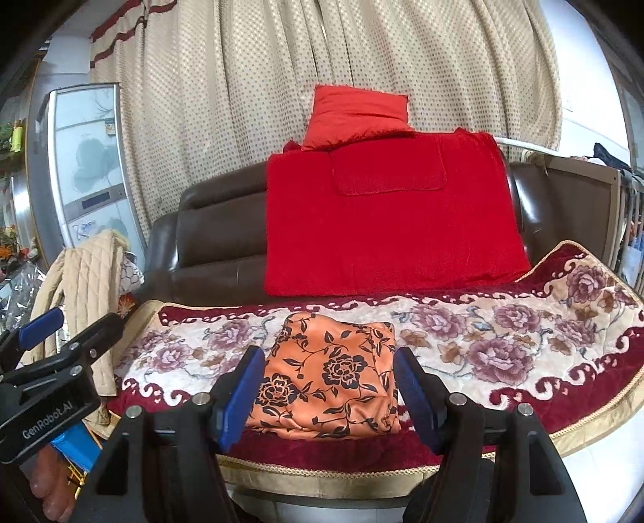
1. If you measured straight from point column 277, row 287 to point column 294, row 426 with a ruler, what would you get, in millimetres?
I'd say 521 mm.
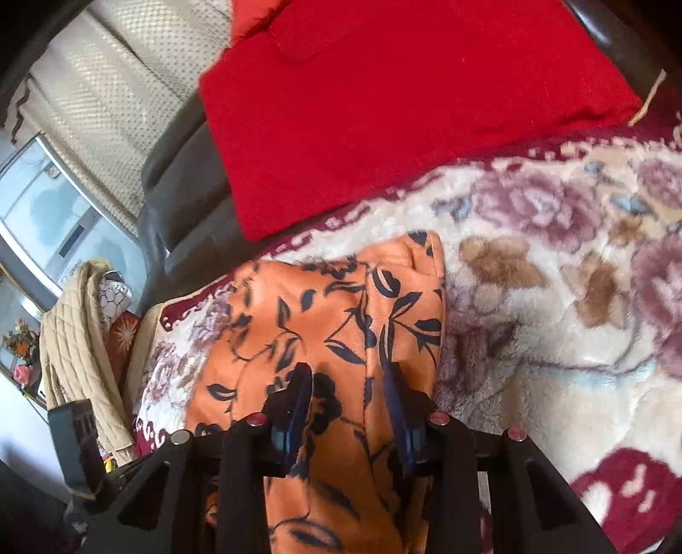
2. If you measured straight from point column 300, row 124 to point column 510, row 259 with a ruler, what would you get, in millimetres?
I'd say 435 mm.
